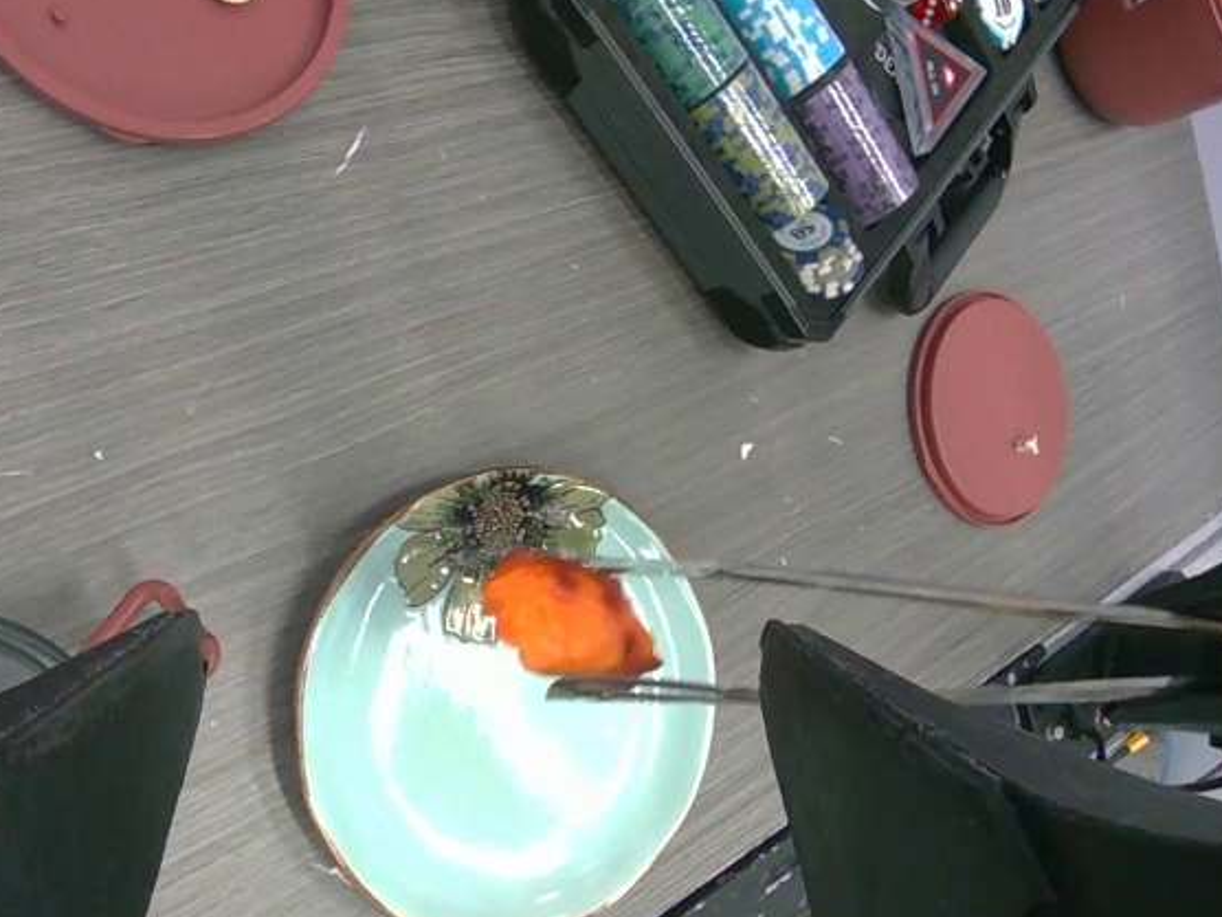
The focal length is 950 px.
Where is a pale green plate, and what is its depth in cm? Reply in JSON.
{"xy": [497, 799], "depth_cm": 40.9}
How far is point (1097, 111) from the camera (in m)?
0.634
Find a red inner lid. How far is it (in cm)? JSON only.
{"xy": [174, 67], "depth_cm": 35.2}
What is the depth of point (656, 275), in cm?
46.3
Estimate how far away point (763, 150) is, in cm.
41.3
